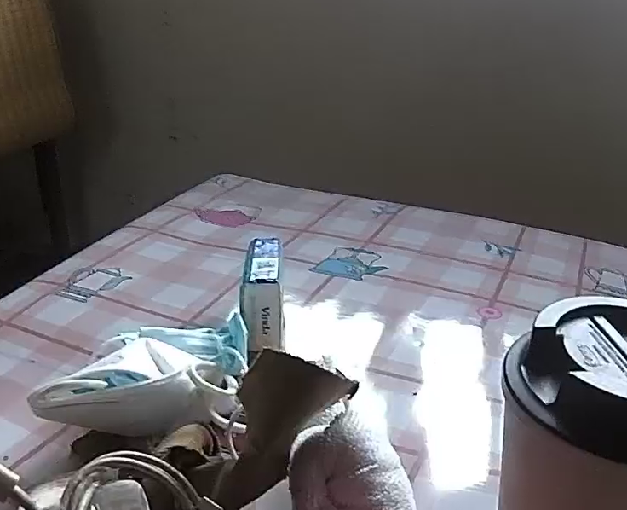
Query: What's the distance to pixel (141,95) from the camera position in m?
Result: 1.369
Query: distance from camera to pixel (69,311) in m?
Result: 0.478
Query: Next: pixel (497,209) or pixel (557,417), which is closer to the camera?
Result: pixel (557,417)
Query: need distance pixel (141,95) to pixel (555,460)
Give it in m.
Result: 1.345
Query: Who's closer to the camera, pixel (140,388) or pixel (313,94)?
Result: pixel (140,388)
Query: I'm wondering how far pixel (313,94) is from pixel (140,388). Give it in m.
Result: 1.062
